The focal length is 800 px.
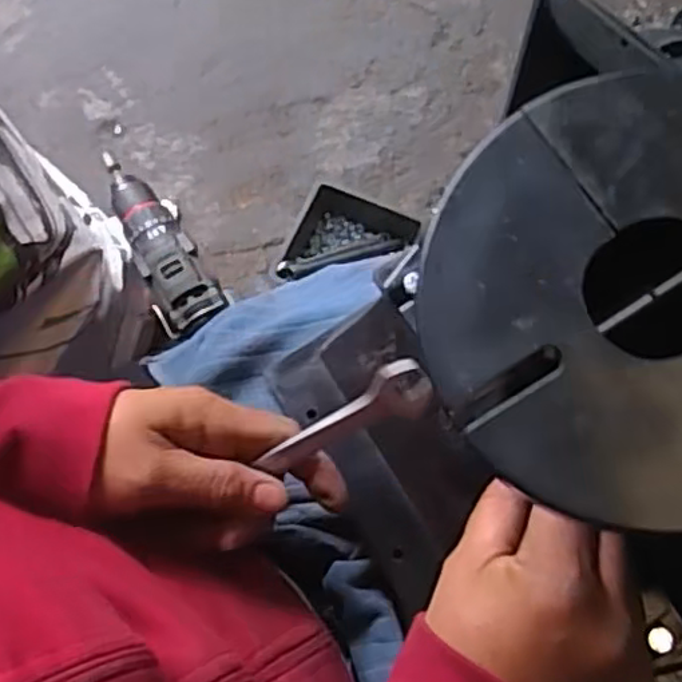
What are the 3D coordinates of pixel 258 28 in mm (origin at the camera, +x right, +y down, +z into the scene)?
(-108, -418, 1136)

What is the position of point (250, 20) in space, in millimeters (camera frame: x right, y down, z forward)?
(-120, -432, 1145)

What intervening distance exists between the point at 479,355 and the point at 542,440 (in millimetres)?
27

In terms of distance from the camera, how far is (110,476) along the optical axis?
1.053 ft

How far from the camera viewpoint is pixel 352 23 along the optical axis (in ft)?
3.68

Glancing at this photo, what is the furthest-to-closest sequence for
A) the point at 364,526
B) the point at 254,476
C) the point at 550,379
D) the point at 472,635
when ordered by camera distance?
1. the point at 364,526
2. the point at 254,476
3. the point at 472,635
4. the point at 550,379

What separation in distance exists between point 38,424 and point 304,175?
742 mm

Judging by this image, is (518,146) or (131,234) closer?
(518,146)

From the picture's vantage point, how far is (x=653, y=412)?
184 mm

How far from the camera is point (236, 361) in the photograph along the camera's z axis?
0.44 m

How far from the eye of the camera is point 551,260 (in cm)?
20.0

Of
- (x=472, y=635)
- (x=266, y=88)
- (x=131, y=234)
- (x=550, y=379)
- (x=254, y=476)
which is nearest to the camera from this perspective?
(x=550, y=379)

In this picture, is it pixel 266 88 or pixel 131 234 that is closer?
pixel 131 234

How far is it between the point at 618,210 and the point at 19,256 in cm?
48.0

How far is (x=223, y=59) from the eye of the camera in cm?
111.3

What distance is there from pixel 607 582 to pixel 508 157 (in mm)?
141

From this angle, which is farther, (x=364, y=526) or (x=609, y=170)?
(x=364, y=526)

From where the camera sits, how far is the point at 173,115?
1067 millimetres

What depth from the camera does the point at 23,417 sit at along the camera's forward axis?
0.33 metres

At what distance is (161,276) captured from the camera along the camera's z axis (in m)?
0.69

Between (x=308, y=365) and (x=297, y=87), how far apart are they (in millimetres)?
734

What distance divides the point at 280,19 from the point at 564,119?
1010mm

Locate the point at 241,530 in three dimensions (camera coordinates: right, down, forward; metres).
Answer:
(-0.044, 0.084, 0.350)
